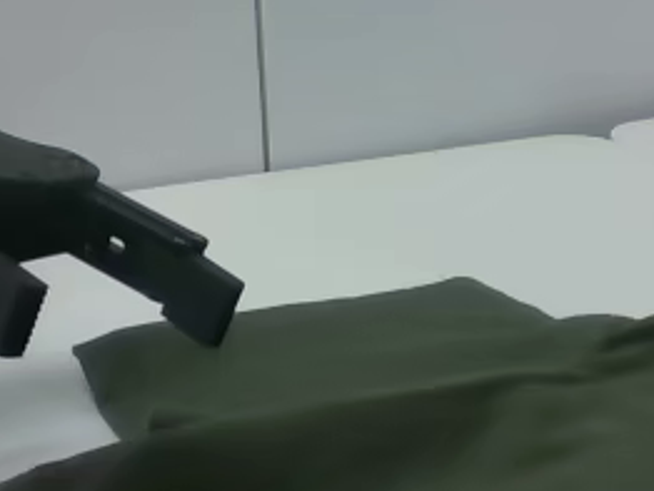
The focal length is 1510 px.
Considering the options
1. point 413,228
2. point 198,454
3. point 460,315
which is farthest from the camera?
point 413,228

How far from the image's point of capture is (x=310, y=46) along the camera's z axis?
0.88 m

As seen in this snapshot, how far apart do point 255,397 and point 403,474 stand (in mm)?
93

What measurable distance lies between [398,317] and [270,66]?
275 mm

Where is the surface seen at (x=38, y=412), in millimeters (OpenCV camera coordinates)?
(-109, 63, 568)

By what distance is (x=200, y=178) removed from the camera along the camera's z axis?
2.874ft

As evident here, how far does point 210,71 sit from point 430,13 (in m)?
0.14

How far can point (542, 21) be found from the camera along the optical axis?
3.056ft

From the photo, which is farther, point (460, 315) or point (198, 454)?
point (460, 315)

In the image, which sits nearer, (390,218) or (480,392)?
(480,392)

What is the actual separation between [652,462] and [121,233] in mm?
189

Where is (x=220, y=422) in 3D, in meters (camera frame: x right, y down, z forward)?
(-0.037, 0.061, 0.519)

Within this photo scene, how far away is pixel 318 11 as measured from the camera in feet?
2.87

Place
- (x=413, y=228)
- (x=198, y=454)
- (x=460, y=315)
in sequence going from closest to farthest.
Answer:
1. (x=198, y=454)
2. (x=460, y=315)
3. (x=413, y=228)

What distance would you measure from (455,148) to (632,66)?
0.427 feet

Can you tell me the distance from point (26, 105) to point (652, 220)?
0.34 meters

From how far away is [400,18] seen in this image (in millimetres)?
895

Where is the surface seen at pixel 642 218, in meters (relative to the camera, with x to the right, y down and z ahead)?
(0.159, -0.014, 0.769)

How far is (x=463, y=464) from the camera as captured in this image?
50.1cm

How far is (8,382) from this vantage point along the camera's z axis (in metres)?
0.60

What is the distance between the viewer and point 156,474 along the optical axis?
496mm

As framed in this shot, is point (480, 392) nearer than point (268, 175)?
Yes

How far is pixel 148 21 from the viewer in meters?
0.84
